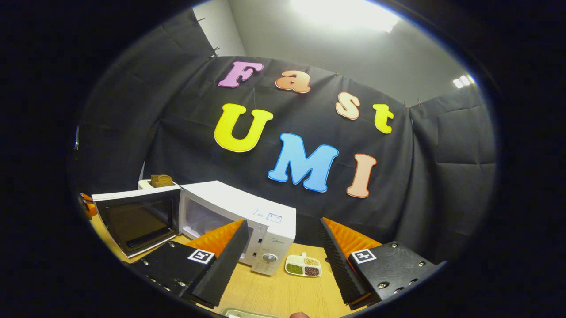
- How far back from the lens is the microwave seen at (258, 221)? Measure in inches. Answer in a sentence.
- Seen from the camera, the microwave seen at (258, 221) lies at a depth of 14.7 in.
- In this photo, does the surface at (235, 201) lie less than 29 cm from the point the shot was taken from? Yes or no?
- No
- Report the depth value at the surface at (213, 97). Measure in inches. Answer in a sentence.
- Along the camera's viewing axis, the surface at (213, 97) is 32.1 in out.
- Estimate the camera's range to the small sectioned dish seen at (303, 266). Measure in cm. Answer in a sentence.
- The distance from the camera to the small sectioned dish seen at (303, 266) is 44.8 cm.
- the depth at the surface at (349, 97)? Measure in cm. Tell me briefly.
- The surface at (349, 97) sits 86.0 cm from the camera.
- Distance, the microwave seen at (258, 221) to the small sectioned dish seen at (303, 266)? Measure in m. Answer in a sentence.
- From the microwave seen at (258, 221) to the small sectioned dish seen at (303, 266) it is 0.359 m.
